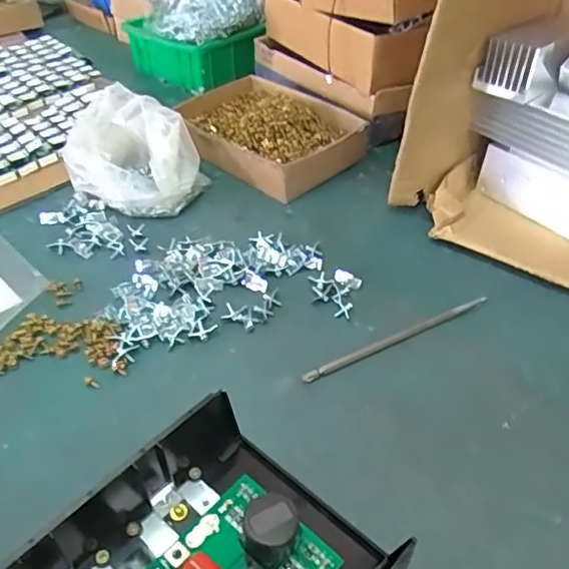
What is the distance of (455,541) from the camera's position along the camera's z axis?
0.360m

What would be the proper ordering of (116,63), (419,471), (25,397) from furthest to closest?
(116,63)
(25,397)
(419,471)

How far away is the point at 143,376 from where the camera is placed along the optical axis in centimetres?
46.4

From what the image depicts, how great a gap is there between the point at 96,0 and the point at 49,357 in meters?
0.833

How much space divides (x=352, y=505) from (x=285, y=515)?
0.344 ft

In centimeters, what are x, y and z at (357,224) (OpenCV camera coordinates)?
(7.7, -6.3, 60.6)

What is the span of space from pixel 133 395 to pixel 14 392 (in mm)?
94

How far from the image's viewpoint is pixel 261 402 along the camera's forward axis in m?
0.441

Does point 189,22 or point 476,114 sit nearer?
point 476,114

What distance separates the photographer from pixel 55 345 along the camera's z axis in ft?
1.584

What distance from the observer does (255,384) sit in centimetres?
45.3

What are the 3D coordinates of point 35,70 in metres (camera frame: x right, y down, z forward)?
(-0.371, -0.319, 0.856)

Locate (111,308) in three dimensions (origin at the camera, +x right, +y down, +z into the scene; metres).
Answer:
(-0.154, 0.021, 0.511)

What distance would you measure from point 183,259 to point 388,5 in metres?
0.344

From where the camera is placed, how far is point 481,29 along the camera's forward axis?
20.65 inches

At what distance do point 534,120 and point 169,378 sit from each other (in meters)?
0.413

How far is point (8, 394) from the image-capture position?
1.476ft

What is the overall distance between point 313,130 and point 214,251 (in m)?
0.224

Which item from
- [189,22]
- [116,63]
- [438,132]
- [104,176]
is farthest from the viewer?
[116,63]

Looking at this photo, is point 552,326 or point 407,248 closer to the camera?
point 552,326

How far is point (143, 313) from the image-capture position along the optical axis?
0.505 metres

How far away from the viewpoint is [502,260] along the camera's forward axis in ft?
1.776

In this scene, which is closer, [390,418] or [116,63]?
[390,418]
